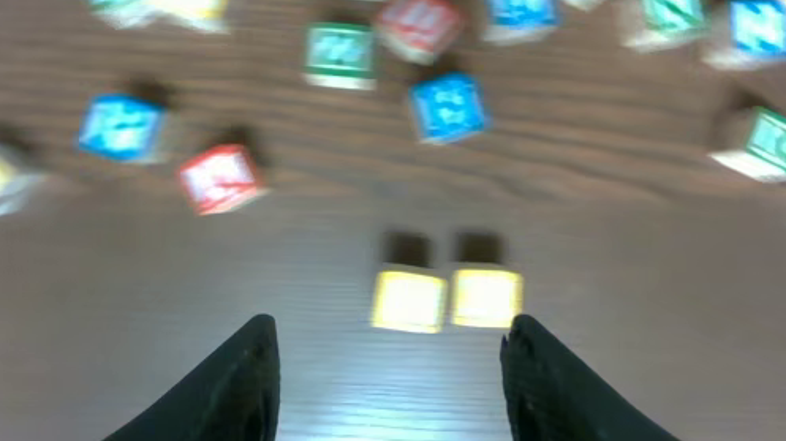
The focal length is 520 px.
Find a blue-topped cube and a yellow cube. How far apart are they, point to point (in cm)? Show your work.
Blue-topped cube: pixel (451, 116), depth ≈ 28.1 cm
Yellow cube: pixel (408, 305), depth ≈ 27.5 cm
Offset in the image plane ≈ 10.5 cm
Depth offset = 28.1 − 27.5 = 0.6 cm
Distance = √(offset in the image plane² + depth offset²) = √(10.5² + 0.6²) = 10.5 cm
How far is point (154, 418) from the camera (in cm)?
6.3
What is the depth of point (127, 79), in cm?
30.6
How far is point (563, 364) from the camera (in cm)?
7.2
